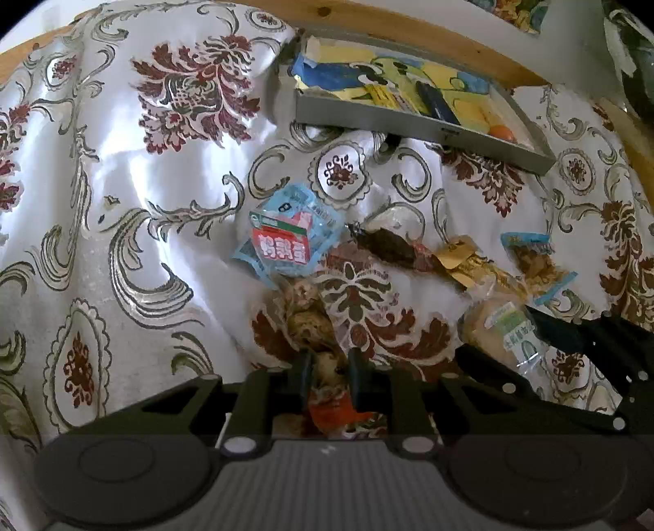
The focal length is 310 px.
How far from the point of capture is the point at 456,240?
0.275 metres

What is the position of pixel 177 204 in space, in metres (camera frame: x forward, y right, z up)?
(0.210, -0.119, 0.062)

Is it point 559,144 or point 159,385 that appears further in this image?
point 559,144

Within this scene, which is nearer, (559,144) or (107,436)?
(107,436)

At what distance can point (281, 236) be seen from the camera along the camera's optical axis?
0.744 ft

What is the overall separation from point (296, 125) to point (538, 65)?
610mm

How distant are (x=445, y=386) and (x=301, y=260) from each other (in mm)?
158

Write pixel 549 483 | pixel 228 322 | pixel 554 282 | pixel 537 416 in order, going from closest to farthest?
pixel 549 483 < pixel 537 416 < pixel 228 322 < pixel 554 282

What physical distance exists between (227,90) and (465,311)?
301mm

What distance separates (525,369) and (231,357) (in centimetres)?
16.9

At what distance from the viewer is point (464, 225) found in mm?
290

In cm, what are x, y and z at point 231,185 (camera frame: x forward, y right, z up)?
(25.0, -8.8, 8.7)

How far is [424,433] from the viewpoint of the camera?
62 mm

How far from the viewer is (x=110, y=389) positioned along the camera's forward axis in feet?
0.403

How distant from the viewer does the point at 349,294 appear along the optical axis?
22.8cm

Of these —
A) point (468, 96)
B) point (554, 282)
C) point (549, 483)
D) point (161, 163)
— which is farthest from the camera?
point (468, 96)

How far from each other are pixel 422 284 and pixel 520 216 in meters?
0.174

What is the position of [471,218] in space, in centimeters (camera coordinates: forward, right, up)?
(29.3, 15.1, 7.0)

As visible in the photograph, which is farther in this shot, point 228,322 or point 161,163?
point 161,163

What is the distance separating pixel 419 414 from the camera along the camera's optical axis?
2.82 inches

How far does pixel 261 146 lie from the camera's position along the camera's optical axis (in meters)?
0.285

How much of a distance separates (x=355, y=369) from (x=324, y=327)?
57 mm

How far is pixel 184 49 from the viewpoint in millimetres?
232
